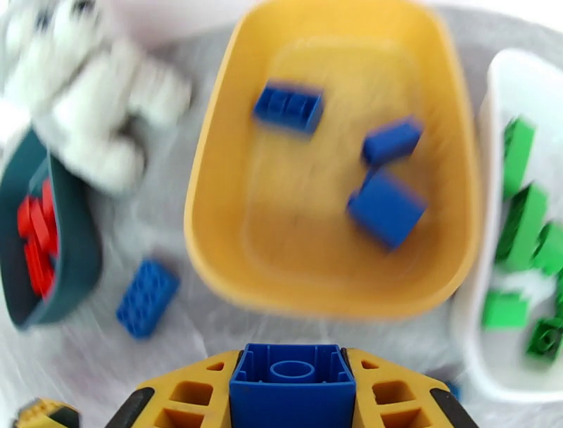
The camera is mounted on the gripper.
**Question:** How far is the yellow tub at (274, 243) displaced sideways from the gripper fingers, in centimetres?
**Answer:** Should be 1.2 centimetres left.

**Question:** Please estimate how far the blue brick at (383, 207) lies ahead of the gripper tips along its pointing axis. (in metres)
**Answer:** Around 0.098 metres to go.

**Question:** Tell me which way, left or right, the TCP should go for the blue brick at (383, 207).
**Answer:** Easy: right.

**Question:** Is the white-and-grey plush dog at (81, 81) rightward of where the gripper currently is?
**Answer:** No.

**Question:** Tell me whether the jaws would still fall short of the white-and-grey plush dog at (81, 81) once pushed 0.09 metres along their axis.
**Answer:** Yes.

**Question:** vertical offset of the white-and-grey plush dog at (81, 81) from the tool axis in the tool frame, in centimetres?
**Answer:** Go 10.1 centimetres up.

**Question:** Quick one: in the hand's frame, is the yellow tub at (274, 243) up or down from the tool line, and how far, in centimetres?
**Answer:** Shift 3.0 centimetres down.

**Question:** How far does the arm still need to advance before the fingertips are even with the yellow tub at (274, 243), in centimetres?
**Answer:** Close to 12.3 centimetres.

